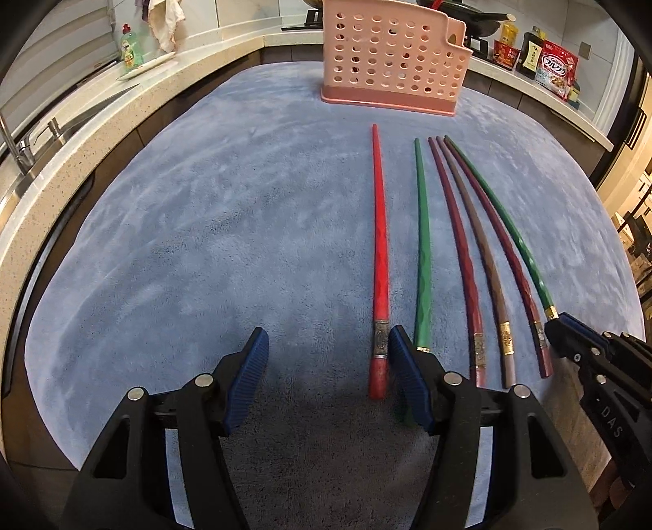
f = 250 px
Depth to the blue cloth at column 204, row 228, please.
A. 0.095 metres B. 0.155 metres C. 0.252 metres

B

Please report the distance between the lens and the red chopstick at column 380, row 260.
A. 0.142 metres B. 0.078 metres C. 0.469 metres D. 0.258 metres

A

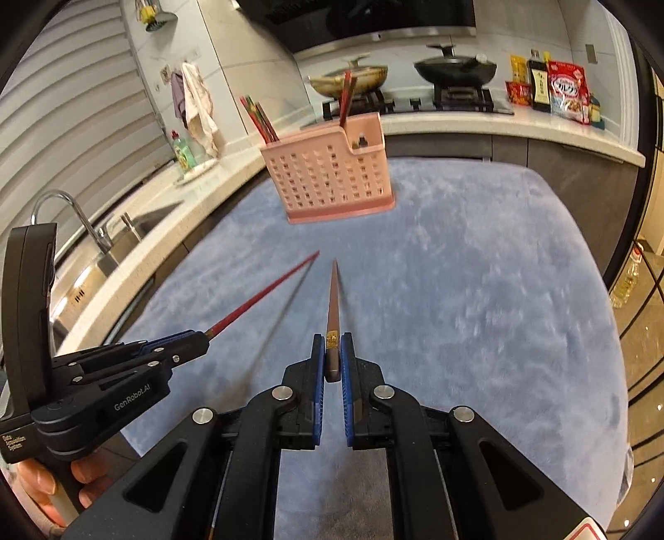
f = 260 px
Depth to the surface at column 228, row 275, please.
A. 0.233 metres B. 0.143 metres C. 0.377 metres

C

Please report the distance between the lens and the surface at column 268, row 251.
A. 0.395 metres B. 0.235 metres

A

